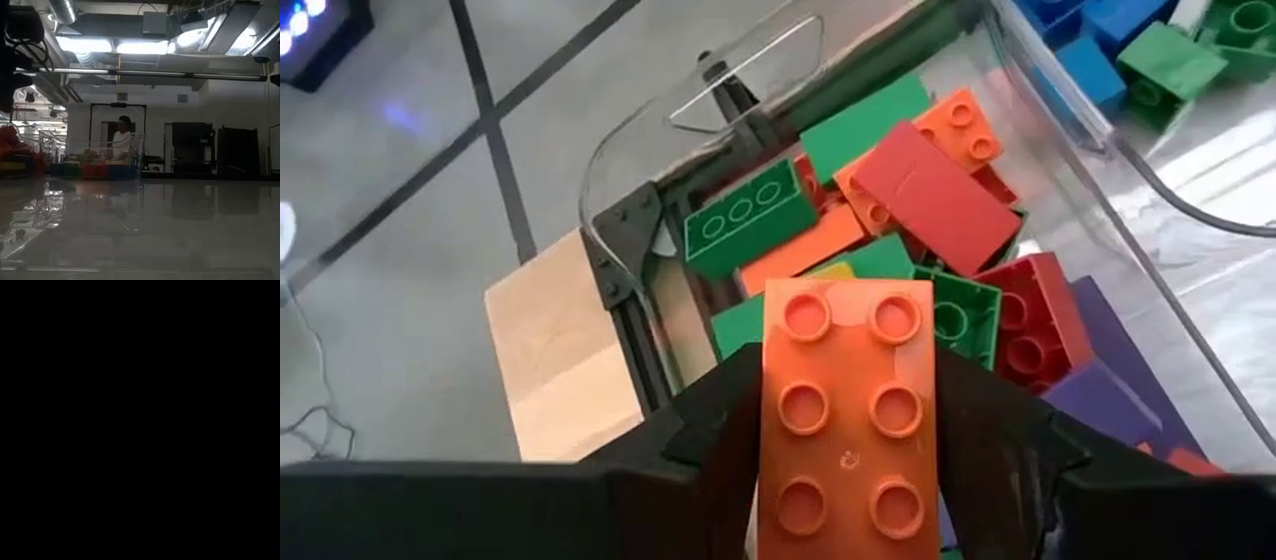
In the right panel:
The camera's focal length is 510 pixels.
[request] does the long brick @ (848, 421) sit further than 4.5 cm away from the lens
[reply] Yes
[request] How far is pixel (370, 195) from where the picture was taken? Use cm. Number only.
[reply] 205
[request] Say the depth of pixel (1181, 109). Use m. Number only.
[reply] 0.20
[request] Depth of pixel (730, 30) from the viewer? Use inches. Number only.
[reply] 57
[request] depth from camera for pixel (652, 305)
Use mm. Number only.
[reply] 306
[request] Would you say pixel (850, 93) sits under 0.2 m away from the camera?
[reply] No
